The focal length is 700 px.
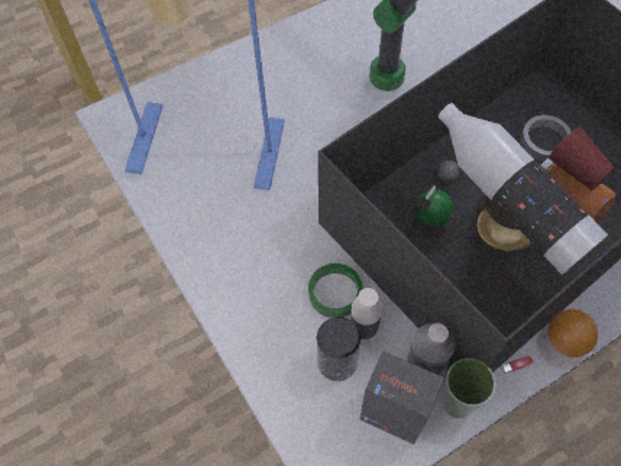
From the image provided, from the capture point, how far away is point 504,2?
1520 millimetres

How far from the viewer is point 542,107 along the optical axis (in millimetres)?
1375

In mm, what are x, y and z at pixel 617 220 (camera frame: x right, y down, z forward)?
(564, -23, 1247)

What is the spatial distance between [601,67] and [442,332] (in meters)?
0.657

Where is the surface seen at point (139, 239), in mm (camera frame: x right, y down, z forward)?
(-523, 22, 2183)

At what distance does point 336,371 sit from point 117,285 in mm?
1210

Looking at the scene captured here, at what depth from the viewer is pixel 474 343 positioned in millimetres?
1002

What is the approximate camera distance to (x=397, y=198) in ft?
4.192

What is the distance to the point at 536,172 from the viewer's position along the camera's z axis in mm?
1011

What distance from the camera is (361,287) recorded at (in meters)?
1.170

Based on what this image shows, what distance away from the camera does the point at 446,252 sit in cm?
122.2

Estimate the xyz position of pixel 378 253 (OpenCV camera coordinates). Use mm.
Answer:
(109, 34, 1107)

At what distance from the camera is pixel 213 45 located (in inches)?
100.92

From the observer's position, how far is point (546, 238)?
3.263 feet
